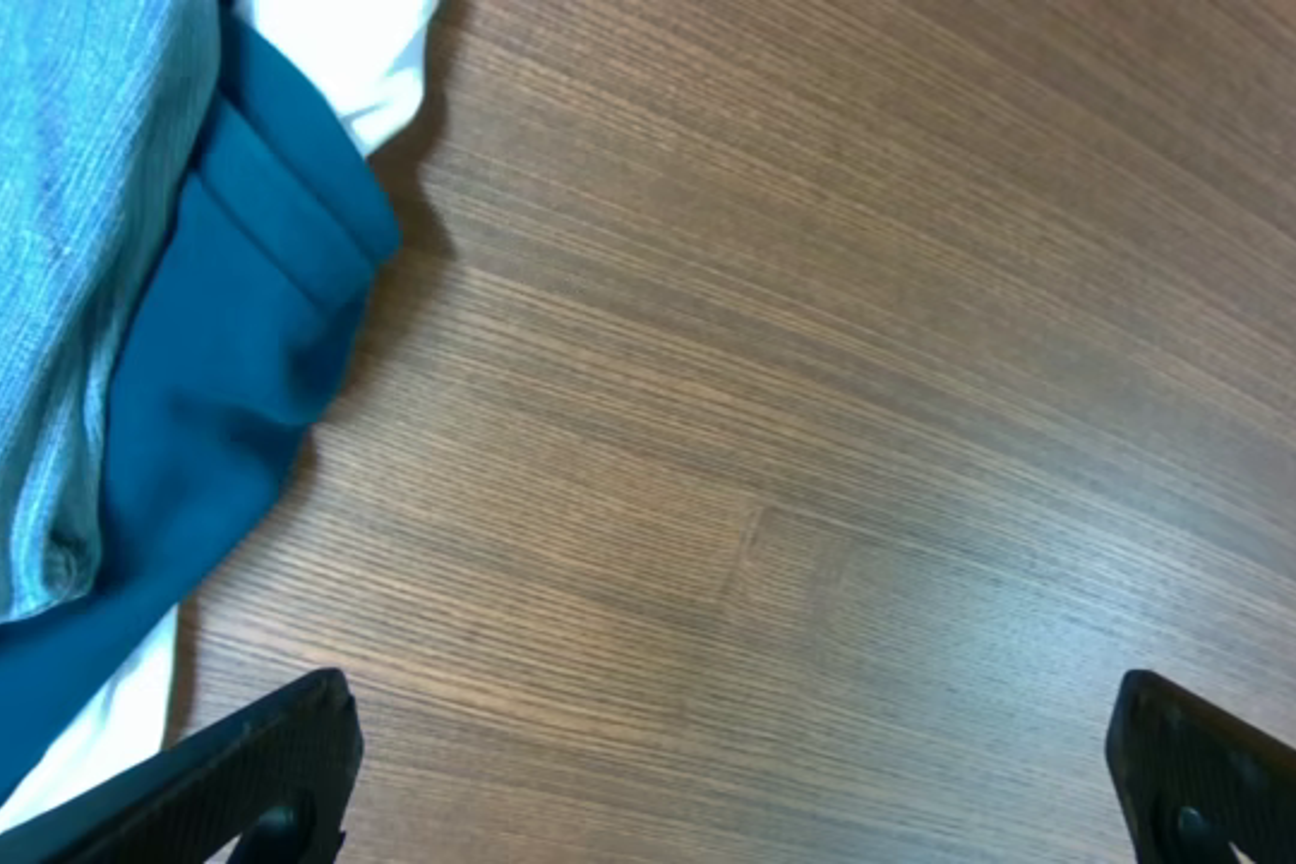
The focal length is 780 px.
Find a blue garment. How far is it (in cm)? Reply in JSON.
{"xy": [236, 351], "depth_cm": 19.0}
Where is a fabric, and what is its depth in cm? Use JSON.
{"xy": [111, 735], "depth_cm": 21.7}
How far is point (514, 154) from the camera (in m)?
0.246
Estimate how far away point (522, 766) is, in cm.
26.1
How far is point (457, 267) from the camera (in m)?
0.244
